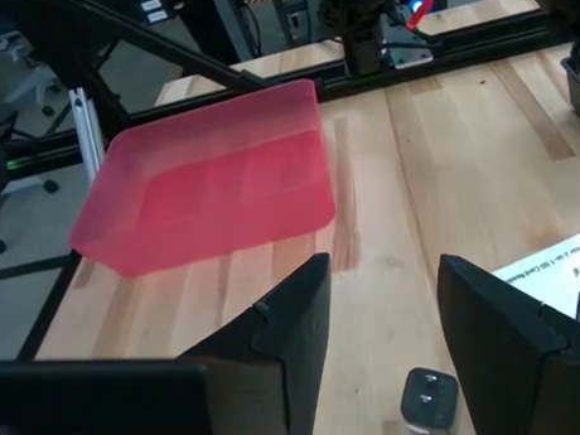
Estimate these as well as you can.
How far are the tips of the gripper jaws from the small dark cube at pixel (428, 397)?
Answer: about 168 millimetres
